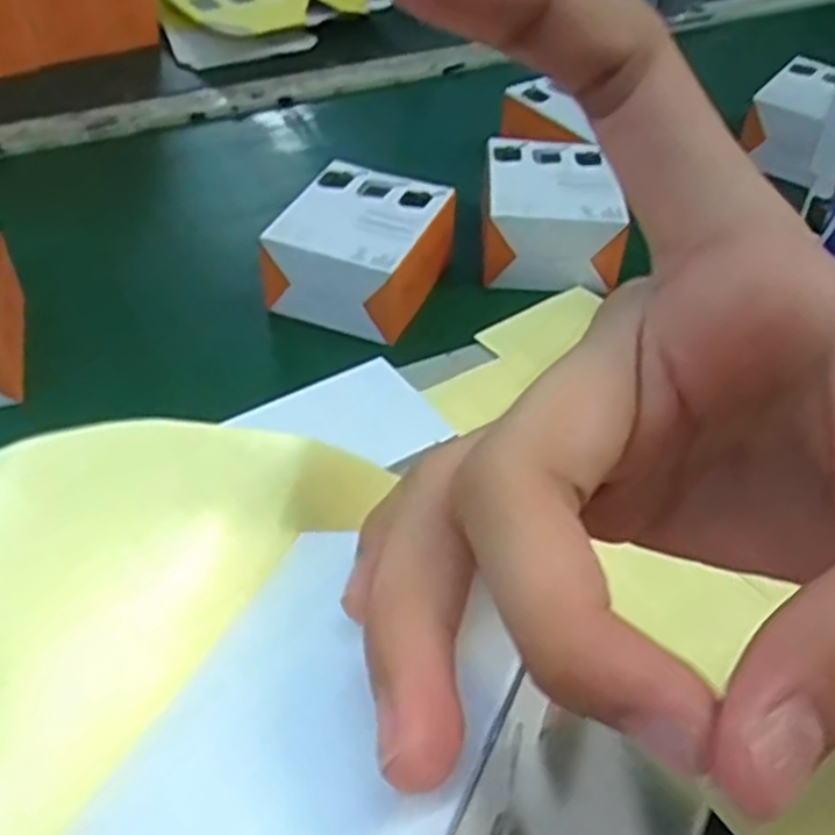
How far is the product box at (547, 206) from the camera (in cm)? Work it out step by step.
Opposite edges: (555, 142), (555, 291)
Actual size ≈ 11.7 cm
Size in the image = 291 − 142 = 149 px
Focal length ≈ 860 px
Distance from the camera = focal length × actual size / size in the image = 860 × 11.7 / 149 = 67.5 cm
